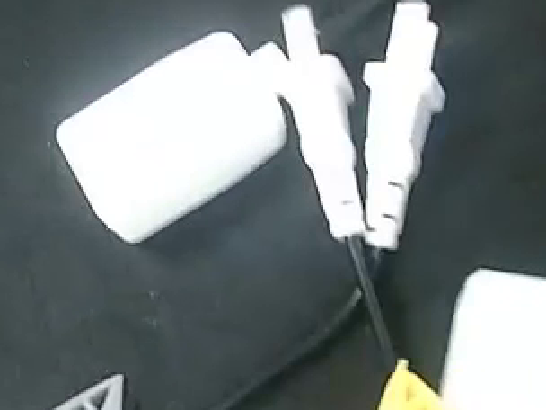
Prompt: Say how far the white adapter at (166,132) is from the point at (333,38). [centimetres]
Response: 5.1 cm.

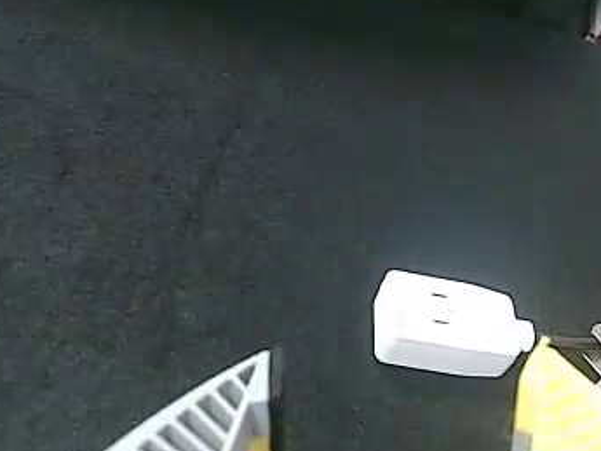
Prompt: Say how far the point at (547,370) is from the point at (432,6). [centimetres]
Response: 34.0 cm.

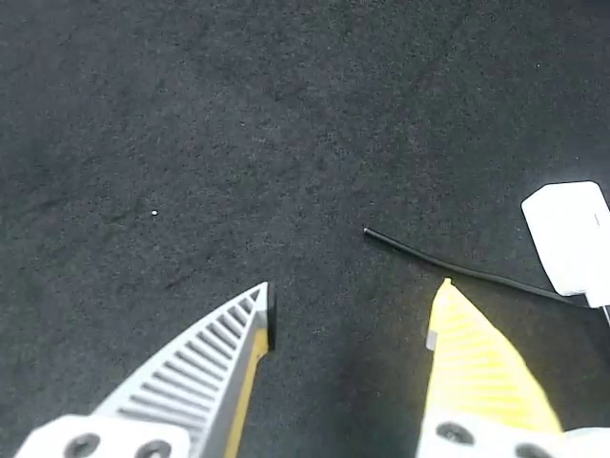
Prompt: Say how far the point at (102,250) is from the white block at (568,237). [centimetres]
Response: 20.4 cm.

